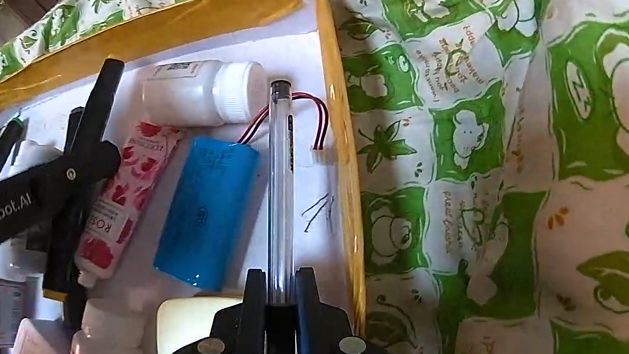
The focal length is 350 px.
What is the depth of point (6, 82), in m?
0.200
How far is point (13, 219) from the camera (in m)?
0.124
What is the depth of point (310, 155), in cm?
15.4
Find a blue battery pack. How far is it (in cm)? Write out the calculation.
Location: (204, 220)
Edge pixels: (185, 282), (229, 142)
Span in the image = √((229 - 185)² + (282 - 142)²) = 147 px
Physical span ≈ 6.4 cm
Depth = focal length × physical span / span in the image = 350 × 6.4 / 147 = 15.2 cm
